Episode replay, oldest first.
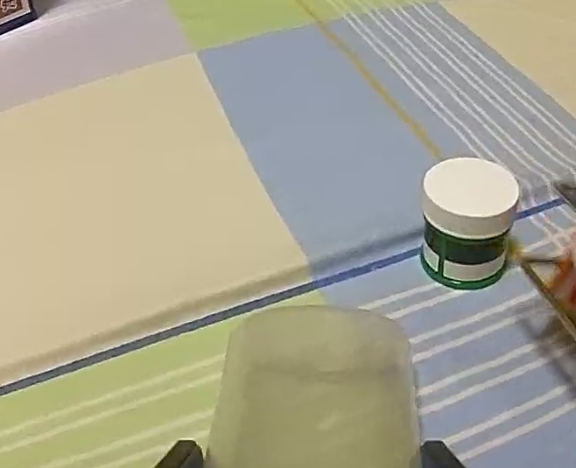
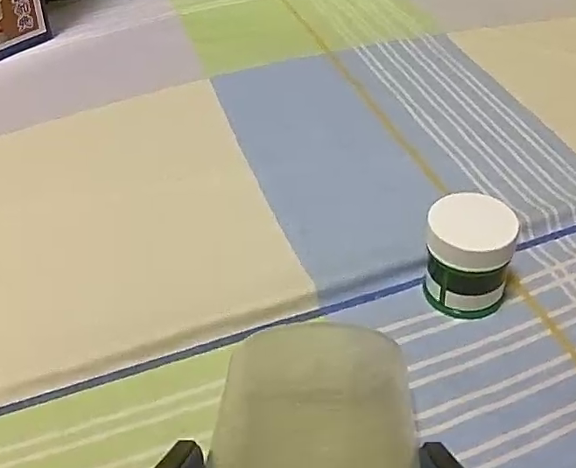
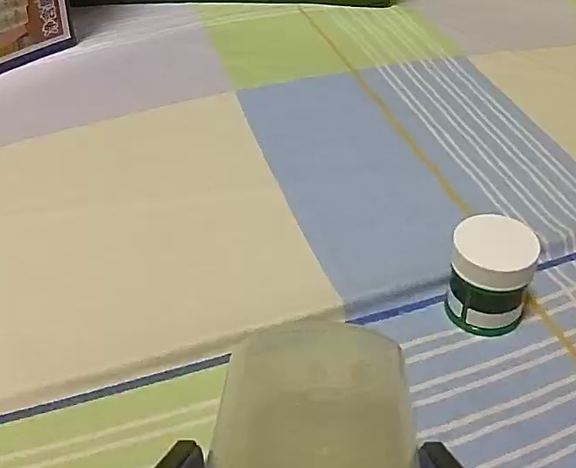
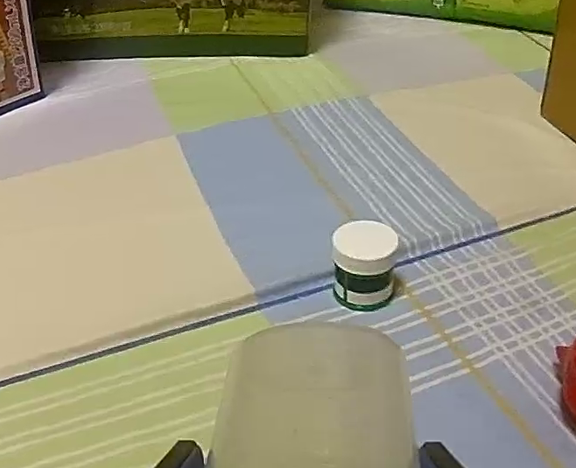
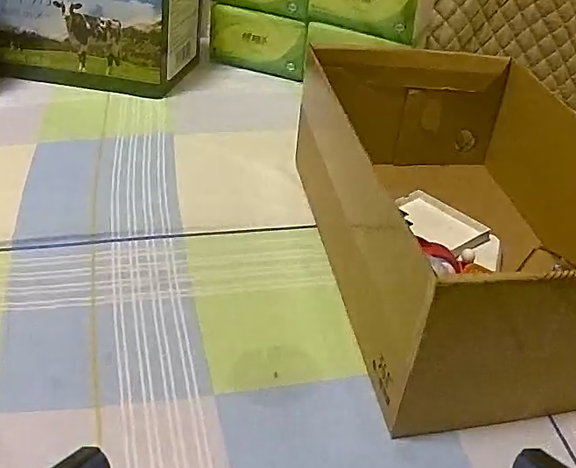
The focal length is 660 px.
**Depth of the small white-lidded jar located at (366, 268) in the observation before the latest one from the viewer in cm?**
approximately 29.7 cm

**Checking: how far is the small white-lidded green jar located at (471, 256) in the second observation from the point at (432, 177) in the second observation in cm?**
approximately 7.8 cm

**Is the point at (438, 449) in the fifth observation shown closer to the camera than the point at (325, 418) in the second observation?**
no

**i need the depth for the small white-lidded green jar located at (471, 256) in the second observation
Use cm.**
approximately 20.3 cm

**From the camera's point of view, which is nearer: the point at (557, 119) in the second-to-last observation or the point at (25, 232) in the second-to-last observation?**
the point at (25, 232) in the second-to-last observation

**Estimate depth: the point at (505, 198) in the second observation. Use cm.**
approximately 26.3 cm

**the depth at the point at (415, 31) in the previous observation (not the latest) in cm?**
approximately 59.7 cm

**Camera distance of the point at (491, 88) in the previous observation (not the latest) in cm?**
approximately 50.1 cm

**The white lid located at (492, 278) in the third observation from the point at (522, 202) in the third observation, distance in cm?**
approximately 8.4 cm

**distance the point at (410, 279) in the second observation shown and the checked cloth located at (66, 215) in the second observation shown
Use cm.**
approximately 14.4 cm

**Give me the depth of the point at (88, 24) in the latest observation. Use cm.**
approximately 70.3 cm

